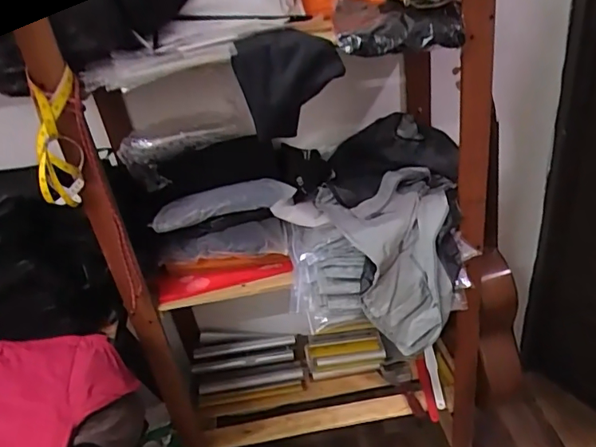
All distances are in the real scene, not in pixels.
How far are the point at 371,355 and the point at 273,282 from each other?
1.792 ft

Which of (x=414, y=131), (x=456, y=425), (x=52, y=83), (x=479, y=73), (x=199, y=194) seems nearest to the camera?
(x=52, y=83)

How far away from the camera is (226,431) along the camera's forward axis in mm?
1480

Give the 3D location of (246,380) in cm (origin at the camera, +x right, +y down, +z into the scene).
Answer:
(-15.5, 47.6, 157.6)

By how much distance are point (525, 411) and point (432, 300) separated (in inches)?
34.25

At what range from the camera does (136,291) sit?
3.583ft

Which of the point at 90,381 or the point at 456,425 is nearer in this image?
the point at 90,381

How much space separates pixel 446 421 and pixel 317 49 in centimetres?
126.5

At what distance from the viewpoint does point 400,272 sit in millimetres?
1102

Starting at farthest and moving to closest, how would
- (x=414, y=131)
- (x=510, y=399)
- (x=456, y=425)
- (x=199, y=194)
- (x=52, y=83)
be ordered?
(x=456, y=425) → (x=510, y=399) → (x=414, y=131) → (x=199, y=194) → (x=52, y=83)

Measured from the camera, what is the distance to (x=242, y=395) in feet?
5.123

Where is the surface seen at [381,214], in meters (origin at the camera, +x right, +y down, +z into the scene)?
(0.185, -0.020, 1.147)

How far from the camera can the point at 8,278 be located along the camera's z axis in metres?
1.022

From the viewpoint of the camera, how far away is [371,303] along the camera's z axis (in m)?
1.082

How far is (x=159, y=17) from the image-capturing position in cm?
97.7

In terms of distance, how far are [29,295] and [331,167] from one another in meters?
0.784

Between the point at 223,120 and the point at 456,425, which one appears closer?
the point at 223,120

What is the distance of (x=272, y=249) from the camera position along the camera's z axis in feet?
3.763

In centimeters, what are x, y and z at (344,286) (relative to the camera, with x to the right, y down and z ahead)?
(9.6, 13.0, 108.1)

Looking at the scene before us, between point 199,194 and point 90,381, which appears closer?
point 90,381

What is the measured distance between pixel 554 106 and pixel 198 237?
1.057 metres

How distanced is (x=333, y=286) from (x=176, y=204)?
0.387 m

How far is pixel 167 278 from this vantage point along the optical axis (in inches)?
47.33
